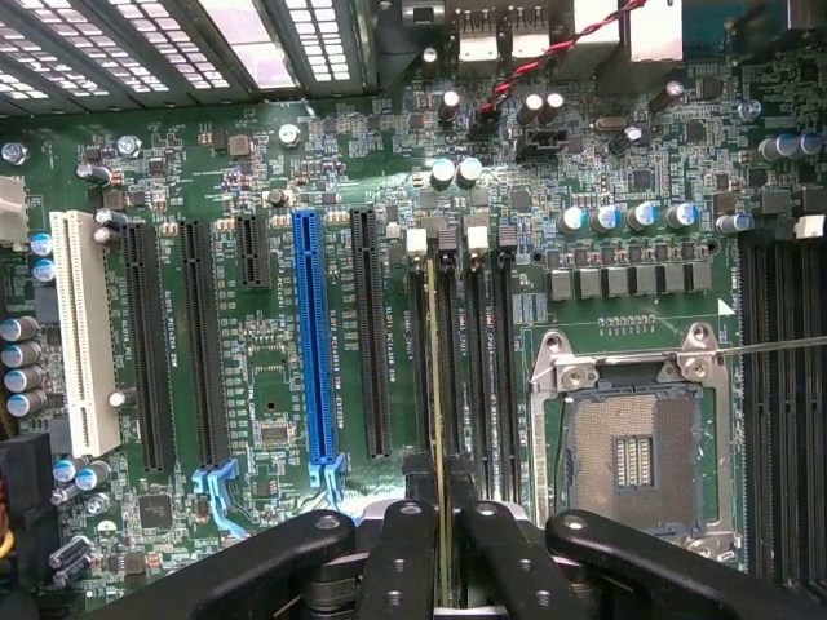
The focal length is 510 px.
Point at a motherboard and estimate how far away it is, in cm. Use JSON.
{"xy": [293, 297], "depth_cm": 18.9}
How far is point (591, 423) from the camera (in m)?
0.191
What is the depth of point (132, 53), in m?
0.145
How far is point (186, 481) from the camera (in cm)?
19.2
